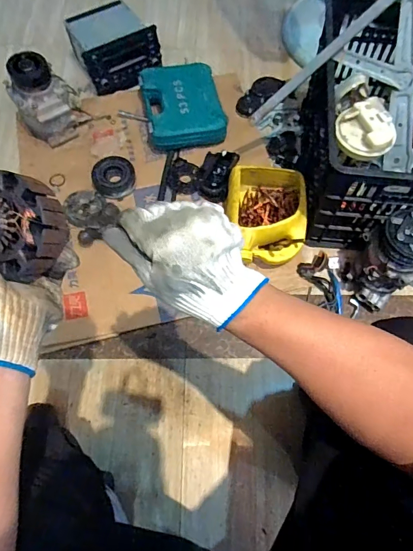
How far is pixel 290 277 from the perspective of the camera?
911 millimetres

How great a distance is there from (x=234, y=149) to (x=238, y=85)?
9.88 inches

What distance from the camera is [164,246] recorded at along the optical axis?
12.04 inches

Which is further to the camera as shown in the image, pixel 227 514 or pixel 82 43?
pixel 82 43

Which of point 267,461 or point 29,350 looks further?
point 267,461

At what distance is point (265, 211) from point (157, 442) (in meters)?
0.576

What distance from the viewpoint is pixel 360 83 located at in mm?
995

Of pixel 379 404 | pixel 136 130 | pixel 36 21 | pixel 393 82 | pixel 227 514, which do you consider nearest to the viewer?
pixel 379 404

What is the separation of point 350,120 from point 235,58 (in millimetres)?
636

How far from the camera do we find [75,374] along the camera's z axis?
0.824 meters

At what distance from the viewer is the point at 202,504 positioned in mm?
710

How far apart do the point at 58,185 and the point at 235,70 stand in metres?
0.644

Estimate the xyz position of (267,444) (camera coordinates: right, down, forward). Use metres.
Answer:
(0.127, 0.352, 0.755)

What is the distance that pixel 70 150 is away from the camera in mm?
1092

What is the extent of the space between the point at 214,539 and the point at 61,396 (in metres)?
0.416

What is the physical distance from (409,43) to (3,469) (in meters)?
0.916

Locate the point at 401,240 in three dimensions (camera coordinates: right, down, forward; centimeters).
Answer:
(37.4, -6.4, 70.8)

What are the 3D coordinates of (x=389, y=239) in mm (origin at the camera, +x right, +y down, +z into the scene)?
(353, -67, 714)

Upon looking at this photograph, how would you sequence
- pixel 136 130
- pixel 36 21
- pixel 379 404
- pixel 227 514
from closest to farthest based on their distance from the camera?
1. pixel 379 404
2. pixel 227 514
3. pixel 136 130
4. pixel 36 21

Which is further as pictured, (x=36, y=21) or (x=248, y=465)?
(x=36, y=21)

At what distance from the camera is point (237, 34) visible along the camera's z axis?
4.251 feet

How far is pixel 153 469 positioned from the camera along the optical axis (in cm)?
74.0

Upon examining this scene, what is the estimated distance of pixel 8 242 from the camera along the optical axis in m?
0.298
